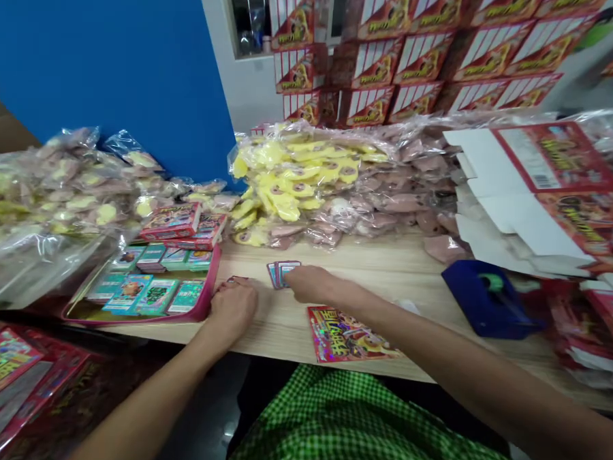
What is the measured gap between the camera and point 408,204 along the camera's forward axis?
0.592 meters

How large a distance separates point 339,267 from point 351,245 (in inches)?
3.05

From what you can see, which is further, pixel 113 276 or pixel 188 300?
pixel 113 276

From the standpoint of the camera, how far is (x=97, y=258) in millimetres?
413

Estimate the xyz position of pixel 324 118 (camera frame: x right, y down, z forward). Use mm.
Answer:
(84, -781, 1190)

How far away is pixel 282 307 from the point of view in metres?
0.401

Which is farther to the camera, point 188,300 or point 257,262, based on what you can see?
point 257,262

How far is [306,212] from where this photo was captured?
584 millimetres

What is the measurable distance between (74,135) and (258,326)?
2.492 ft

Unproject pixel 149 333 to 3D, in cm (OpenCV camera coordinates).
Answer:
(-28.1, 24.7, 33.4)

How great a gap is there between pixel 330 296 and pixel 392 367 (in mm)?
160

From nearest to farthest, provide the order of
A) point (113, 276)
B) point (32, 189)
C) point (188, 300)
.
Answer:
point (188, 300), point (113, 276), point (32, 189)

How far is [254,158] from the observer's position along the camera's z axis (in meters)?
0.537

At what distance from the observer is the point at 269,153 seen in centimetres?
54.2

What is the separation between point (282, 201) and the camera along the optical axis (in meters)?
0.550

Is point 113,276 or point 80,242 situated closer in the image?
point 113,276

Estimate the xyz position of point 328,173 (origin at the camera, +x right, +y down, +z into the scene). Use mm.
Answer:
(52, -196, 583)

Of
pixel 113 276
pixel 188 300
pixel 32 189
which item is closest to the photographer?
pixel 188 300

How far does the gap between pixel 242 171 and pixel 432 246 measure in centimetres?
52.1

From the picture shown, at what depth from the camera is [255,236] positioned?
548 mm

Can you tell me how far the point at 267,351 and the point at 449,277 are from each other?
0.393 m

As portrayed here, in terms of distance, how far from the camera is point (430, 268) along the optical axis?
1.721 ft

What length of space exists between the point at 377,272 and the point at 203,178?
0.581 metres
